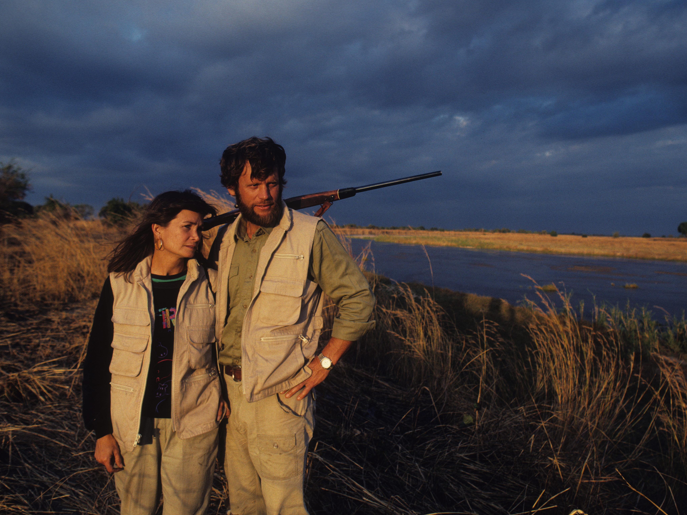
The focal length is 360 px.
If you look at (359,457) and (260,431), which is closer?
(260,431)

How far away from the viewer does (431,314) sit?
528 centimetres

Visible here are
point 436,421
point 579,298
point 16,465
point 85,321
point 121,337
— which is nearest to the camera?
point 121,337

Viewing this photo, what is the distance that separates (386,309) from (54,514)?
4.06 metres

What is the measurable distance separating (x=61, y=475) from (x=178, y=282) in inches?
69.7

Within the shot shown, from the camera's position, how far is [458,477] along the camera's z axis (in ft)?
9.03

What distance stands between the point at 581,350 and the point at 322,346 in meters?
3.50

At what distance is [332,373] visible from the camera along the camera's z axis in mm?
4224

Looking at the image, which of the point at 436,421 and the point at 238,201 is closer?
the point at 238,201

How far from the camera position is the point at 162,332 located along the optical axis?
1756 mm

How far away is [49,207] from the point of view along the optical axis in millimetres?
7808

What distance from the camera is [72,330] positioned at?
435 cm

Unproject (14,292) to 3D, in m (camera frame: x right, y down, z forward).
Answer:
(-4.94, 0.53, 5.37)

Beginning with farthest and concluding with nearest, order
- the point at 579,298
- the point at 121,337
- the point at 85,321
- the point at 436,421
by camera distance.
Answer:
1. the point at 579,298
2. the point at 85,321
3. the point at 436,421
4. the point at 121,337

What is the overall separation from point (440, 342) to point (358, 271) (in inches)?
141

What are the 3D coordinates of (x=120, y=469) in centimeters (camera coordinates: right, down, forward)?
(-104, 99, 166)

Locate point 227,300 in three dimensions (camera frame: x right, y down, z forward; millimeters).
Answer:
(-618, 231, 1901)

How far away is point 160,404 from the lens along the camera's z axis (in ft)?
5.59

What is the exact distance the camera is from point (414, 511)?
2.33 meters

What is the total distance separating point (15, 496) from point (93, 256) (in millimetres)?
5181

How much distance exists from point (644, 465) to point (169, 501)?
4.70m

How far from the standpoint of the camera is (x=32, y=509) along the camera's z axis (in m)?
2.07

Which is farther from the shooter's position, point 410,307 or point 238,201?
point 410,307
